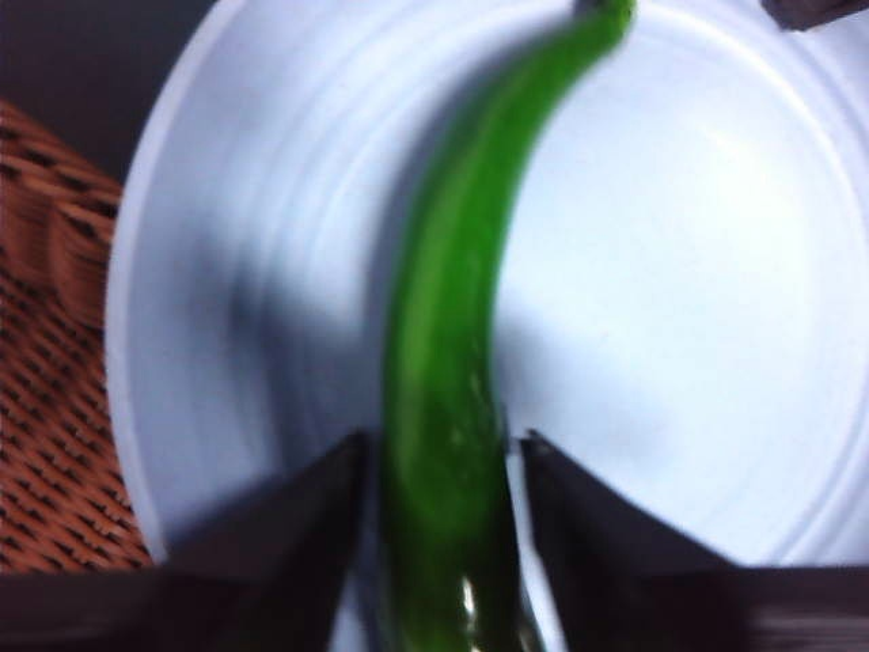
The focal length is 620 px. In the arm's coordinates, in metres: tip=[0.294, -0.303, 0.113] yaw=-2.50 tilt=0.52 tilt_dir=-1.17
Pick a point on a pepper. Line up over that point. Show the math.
Pepper: pixel (448, 395)
Spot straight below the gripper: (444, 451)
Error right in the image ~ -0.001 m
Error up in the image ~ 0.012 m
Image right, in the arm's axes = (cos(yaw), sin(yaw)) = (cos(-2.50), sin(-2.50)) = (-0.801, -0.598)
Image up, in the arm's axes = (-sin(yaw), cos(yaw)) = (0.598, -0.801)
Move = error right * image right + error up * image up = -0.001 * (-0.801, -0.598) + 0.012 * (0.598, -0.801) = (0.008, -0.009) m
Goal = tip + move = (0.294, -0.303) + (0.008, -0.009) = (0.302, -0.312) m
Length of the move = sqrt(0.008**2 + (-0.009)**2) = 0.012 m
Lined up already (within 0.02 m)? 0.012 < 0.02, so yes
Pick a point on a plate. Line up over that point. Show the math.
Plate: pixel (680, 340)
Spot straight below the gripper: (444, 451)
Error right in the image ~ 0.079 m
Error up in the image ~ 0.031 m
Image right, in the arm's axes = (cos(yaw), sin(yaw)) = (cos(-2.50), sin(-2.50)) = (-0.801, -0.598)
Image up, in the arm's axes = (-sin(yaw), cos(yaw)) = (0.598, -0.801)
Move = error right * image right + error up * image up = 0.079 * (-0.801, -0.598) + 0.031 * (0.598, -0.801) = (-0.045, -0.072) m
Goal = tip + move = (0.294, -0.303) + (-0.045, -0.072) = (0.249, -0.375) m
Length of the move = sqrt((-0.045)**2 + (-0.072)**2) = 0.085 m
Lined up already (within 0.02 m)? 0.085 >= 0.02, so no
